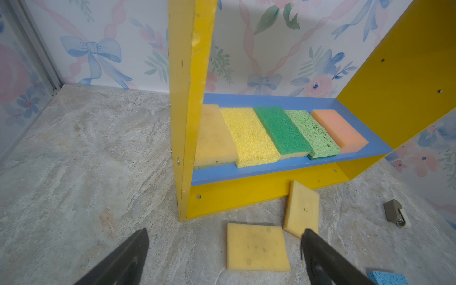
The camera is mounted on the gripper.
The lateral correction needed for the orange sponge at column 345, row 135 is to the right.
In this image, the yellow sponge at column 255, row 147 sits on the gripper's right.
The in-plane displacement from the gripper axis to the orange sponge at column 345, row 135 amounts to 25 cm right and 4 cm down.
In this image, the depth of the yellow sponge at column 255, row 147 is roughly 26 cm.
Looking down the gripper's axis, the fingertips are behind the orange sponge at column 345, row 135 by 23 cm.
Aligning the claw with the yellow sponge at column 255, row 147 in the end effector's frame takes 5 cm right and 3 cm down.
